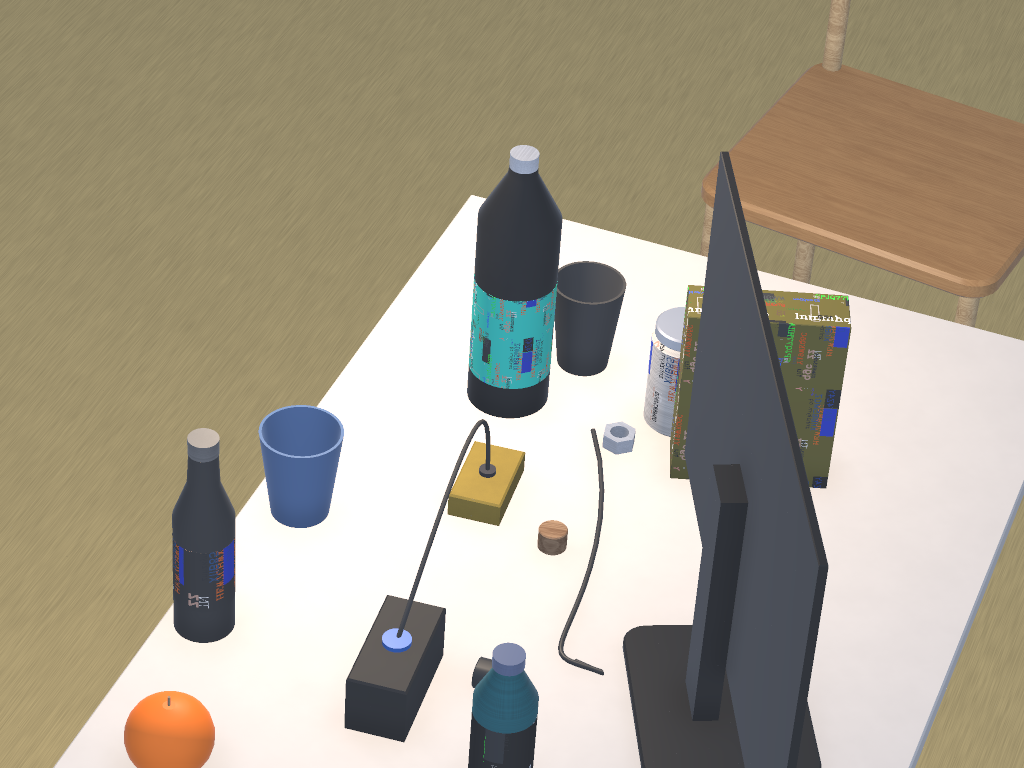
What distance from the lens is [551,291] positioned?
10.396 ft

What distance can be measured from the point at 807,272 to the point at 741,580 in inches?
76.12

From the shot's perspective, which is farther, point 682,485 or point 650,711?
point 682,485

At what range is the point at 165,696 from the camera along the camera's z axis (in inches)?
108.94

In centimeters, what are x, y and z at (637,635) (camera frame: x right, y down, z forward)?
(12.3, 24.7, 296.7)

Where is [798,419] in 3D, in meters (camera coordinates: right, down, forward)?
(0.296, 0.037, 3.126)

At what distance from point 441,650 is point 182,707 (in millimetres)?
290

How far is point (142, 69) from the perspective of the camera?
5.181 meters

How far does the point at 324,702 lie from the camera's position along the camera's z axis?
2.881 meters

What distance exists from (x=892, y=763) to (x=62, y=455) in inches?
71.30

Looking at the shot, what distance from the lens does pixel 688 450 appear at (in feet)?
10.077

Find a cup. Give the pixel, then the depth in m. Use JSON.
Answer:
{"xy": [300, 462], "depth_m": 3.014}

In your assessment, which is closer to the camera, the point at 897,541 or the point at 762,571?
the point at 762,571

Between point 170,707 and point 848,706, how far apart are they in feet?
2.157

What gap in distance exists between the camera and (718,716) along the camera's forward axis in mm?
2875

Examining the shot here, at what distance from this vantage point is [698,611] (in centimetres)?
283.9

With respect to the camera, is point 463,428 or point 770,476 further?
point 463,428

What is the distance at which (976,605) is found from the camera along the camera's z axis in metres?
3.056
